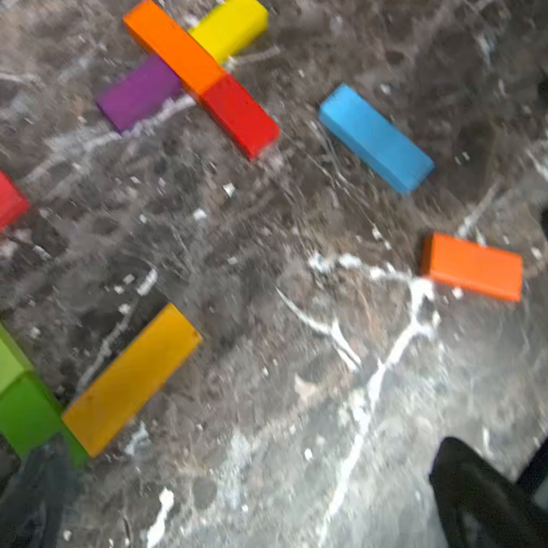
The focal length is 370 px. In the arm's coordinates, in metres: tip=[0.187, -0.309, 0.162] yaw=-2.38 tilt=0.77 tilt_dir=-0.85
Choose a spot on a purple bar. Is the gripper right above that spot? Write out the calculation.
Purple bar: pixel (137, 95)
Going straight down, the gripper lands at: (235, 401)
Offset right in the image ≈ -0.073 m
Offset up in the image ≈ 0.202 m
Image right, in the arm's axes = (cos(yaw), sin(yaw)) = (cos(-2.38), sin(-2.38)) = (-0.724, -0.690)
Image up, in the arm's axes = (-sin(yaw), cos(yaw)) = (0.690, -0.724)
Move = offset right × image right + offset up × image up = -0.073 × (-0.724, -0.690) + 0.202 × (0.690, -0.724) = (0.192, -0.096) m
Target = tip + move = (0.187, -0.309) + (0.192, -0.096) = (0.379, -0.405) m
Length of the move = √(0.192² + (-0.096)²) = 0.215 m
Lined up (within 0.02 m)? 0.215 ≥ 0.02, so no
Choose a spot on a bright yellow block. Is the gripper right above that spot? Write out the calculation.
Bright yellow block: pixel (159, 350)
Going straight down, the gripper lands at: (235, 401)
Offset right in the image ≈ -0.047 m
Offset up in the image ≈ 0.030 m
Image right, in the arm's axes = (cos(yaw), sin(yaw)) = (cos(-2.38), sin(-2.38)) = (-0.724, -0.690)
Image up, in the arm's axes = (-sin(yaw), cos(yaw)) = (0.690, -0.724)
Move = offset right × image right + offset up × image up = -0.047 × (-0.724, -0.690) + 0.030 × (0.690, -0.724) = (0.055, 0.011) m
Target = tip + move = (0.187, -0.309) + (0.055, 0.011) = (0.242, -0.298) m
Length of the move = √(0.055² + 0.011²) = 0.056 m
Lined up (within 0.02 m)? 0.056 ≥ 0.02, so no
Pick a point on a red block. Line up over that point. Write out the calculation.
Red block: pixel (240, 115)
Going straight down, the gripper lands at: (235, 401)
Offset right in the image ≈ 0.003 m
Offset up in the image ≈ 0.186 m
Image right, in the arm's axes = (cos(yaw), sin(yaw)) = (cos(-2.38), sin(-2.38)) = (-0.724, -0.690)
Image up, in the arm's axes = (-sin(yaw), cos(yaw)) = (0.690, -0.724)
Move = offset right × image right + offset up × image up = 0.003 × (-0.724, -0.690) + 0.186 × (0.690, -0.724) = (0.126, -0.137) m
Target = tip + move = (0.187, -0.309) + (0.126, -0.137) = (0.313, -0.446) m
Length of the move = √(0.126² + (-0.137)²) = 0.186 m
Lined up already (within 0.02 m)? 0.186 ≥ 0.02, so no
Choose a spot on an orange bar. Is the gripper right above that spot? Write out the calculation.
Orange bar: pixel (464, 265)
Going straight down, the gripper lands at: (235, 401)
Offset right in the image ≈ 0.153 m
Offset up in the image ≈ 0.081 m
Image right, in the arm's axes = (cos(yaw), sin(yaw)) = (cos(-2.38), sin(-2.38)) = (-0.724, -0.690)
Image up, in the arm's axes = (-sin(yaw), cos(yaw)) = (0.690, -0.724)
Move = offset right × image right + offset up × image up = 0.153 × (-0.724, -0.690) + 0.081 × (0.690, -0.724) = (-0.055, -0.164) m
Target = tip + move = (0.187, -0.309) + (-0.055, -0.164) = (0.132, -0.473) m
Length of the move = √((-0.055)² + (-0.164)²) = 0.173 m
Lined up (within 0.02 m)? 0.173 ≥ 0.02, so no
